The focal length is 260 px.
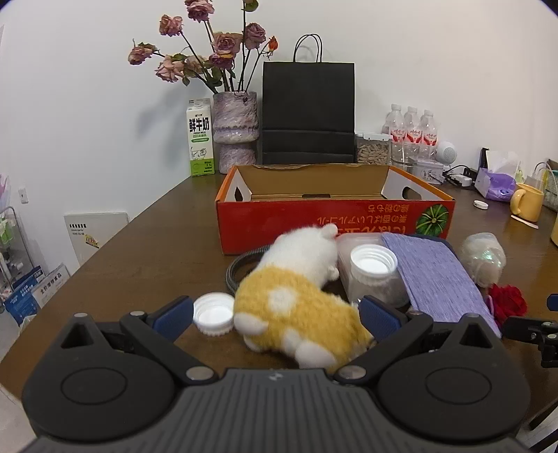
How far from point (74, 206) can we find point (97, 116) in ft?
1.454

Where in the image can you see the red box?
(336, 219)

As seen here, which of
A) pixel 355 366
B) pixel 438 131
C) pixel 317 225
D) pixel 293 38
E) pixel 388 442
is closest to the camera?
pixel 388 442

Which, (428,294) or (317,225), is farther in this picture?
(317,225)

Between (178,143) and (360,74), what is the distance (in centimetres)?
63.8

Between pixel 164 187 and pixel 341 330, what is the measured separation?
0.887m

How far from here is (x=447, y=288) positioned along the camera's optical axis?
201 mm

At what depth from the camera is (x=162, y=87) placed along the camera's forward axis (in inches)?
28.50

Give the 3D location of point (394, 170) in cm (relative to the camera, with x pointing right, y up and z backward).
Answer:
(24.3, 13.0, -49.1)

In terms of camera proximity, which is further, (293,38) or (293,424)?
(293,38)

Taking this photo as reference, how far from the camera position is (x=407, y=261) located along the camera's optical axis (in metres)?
0.222

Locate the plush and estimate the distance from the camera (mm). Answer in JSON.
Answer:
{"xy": [296, 299], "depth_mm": 169}

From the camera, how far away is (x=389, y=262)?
20.3cm

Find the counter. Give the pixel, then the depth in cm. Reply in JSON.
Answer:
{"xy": [146, 264], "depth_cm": 30.7}

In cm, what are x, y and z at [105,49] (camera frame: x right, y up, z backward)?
(-65.6, 70.2, -64.1)

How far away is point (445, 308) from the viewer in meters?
0.180

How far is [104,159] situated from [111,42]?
0.480 meters

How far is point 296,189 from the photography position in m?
0.521

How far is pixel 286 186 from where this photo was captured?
1.700 ft

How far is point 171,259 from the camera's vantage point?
319 mm
